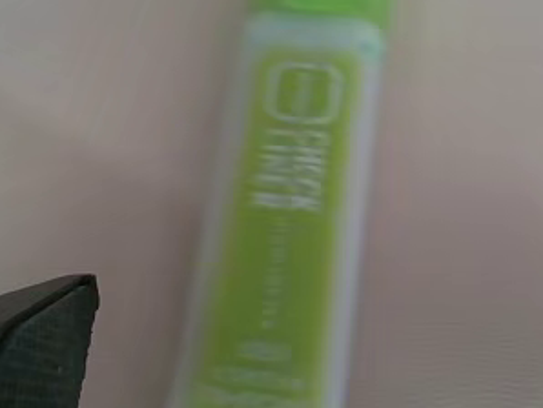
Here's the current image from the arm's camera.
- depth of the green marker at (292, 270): 11 cm
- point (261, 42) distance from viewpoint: 13 cm
